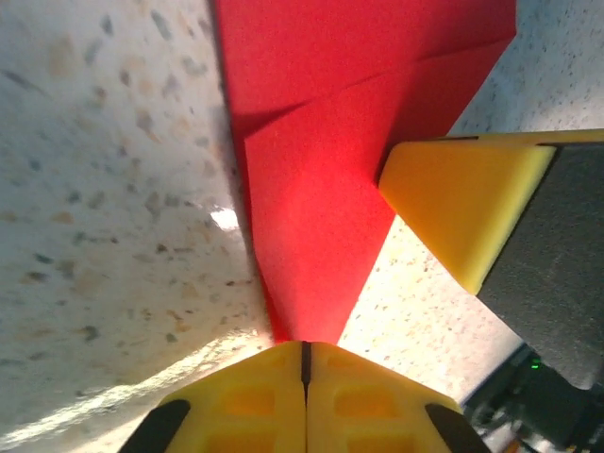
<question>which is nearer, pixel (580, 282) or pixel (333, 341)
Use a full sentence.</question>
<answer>Of pixel (333, 341) and pixel (580, 282), the one nearer the lens is pixel (580, 282).</answer>
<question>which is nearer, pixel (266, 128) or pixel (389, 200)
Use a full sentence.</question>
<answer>Of pixel (389, 200) and pixel (266, 128), the one nearer the lens is pixel (266, 128).</answer>
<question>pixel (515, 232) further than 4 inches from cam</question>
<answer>No</answer>
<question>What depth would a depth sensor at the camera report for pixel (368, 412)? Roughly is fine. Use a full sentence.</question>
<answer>Pixel (368, 412) sits 3 inches from the camera.</answer>
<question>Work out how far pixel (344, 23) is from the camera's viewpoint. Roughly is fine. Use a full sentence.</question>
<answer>From the lens, pixel (344, 23) is about 3 inches away.</answer>
